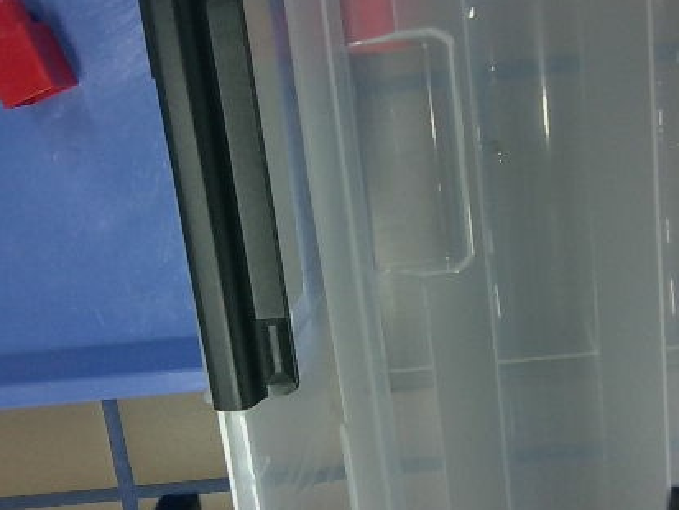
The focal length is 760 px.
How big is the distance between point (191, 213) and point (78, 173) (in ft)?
0.674

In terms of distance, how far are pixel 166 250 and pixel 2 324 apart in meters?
0.114

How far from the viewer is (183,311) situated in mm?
459

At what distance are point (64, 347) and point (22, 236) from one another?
7.2 cm

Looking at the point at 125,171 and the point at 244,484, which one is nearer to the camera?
the point at 244,484

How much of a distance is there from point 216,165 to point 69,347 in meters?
0.254

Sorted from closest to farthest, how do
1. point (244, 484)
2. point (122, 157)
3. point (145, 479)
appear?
point (244, 484) < point (122, 157) < point (145, 479)

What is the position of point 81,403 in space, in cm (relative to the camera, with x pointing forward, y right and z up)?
(48.4, -16.0, -9.2)

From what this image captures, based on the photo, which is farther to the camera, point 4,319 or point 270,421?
point 4,319

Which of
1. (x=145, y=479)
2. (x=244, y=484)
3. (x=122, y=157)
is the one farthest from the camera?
(x=145, y=479)

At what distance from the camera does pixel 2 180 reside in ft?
1.470

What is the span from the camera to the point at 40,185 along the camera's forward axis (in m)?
0.447

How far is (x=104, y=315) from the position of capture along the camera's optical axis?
1.521 ft

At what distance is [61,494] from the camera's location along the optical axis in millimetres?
503

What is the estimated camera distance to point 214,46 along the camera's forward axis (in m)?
0.258

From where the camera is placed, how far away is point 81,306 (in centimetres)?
46.4

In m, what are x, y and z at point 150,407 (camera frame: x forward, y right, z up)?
(0.481, -0.117, -0.094)

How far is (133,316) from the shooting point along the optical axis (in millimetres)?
462

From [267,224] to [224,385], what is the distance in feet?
0.202

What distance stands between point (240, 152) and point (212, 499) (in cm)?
30.1

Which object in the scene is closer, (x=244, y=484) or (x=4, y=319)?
(x=244, y=484)

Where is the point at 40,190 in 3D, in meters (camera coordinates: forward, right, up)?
(0.448, -0.173, 0.038)

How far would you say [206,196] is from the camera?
26.6 cm
